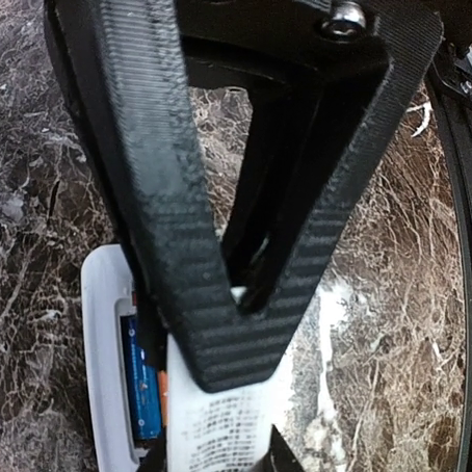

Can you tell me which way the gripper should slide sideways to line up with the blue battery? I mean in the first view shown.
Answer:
left
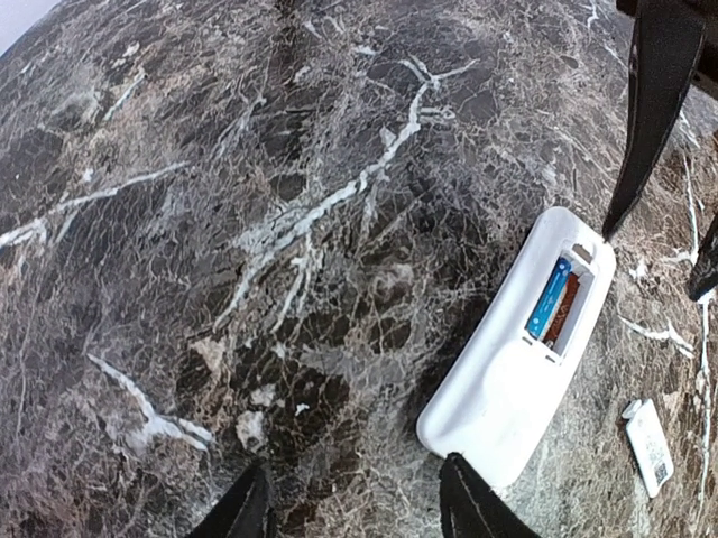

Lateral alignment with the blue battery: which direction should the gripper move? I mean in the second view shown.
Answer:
right
